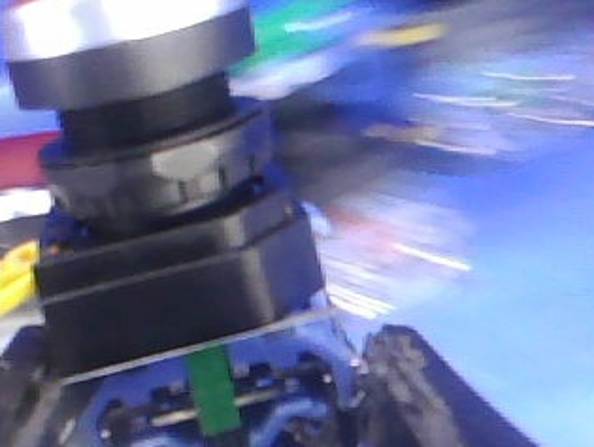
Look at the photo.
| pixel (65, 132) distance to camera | 10.6 cm |
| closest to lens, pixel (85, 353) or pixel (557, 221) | pixel (85, 353) |
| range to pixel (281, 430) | 11.4 cm |
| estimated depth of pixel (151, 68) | 9.8 cm |
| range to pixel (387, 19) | 23.1 cm |
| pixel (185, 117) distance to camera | 10.3 cm |
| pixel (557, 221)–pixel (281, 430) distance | 16.9 cm |
